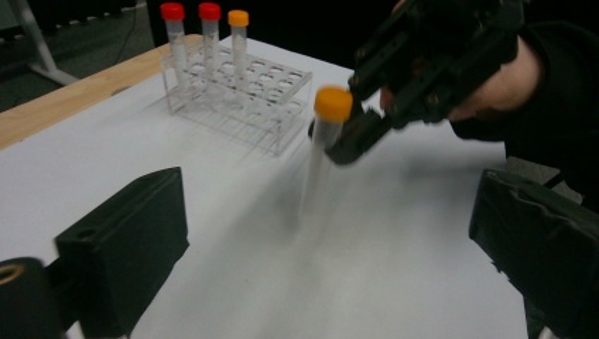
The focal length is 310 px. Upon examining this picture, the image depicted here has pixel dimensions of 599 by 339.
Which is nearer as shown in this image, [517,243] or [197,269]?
[517,243]

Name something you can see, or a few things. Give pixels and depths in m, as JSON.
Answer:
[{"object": "tube", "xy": [332, 106], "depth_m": 0.169}]

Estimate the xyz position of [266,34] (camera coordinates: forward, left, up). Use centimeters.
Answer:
(107.2, 11.7, 47.5)

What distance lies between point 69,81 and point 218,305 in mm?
1687

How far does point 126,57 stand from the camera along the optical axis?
1.76m

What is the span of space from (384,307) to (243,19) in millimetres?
313

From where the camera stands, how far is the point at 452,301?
0.814ft

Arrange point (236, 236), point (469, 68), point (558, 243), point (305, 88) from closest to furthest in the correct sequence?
point (558, 243) < point (469, 68) < point (236, 236) < point (305, 88)

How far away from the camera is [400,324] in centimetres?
23.0

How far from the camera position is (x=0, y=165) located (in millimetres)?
292

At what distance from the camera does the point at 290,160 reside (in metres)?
0.35

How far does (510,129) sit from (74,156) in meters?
0.41

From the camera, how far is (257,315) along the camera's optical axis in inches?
8.75

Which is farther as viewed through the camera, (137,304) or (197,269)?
(197,269)

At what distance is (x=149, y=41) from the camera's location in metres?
1.95

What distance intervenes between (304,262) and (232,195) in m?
0.10

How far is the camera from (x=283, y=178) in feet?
1.08

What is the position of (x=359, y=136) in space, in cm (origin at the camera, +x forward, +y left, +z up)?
(18.5, -3.6, 2.0)
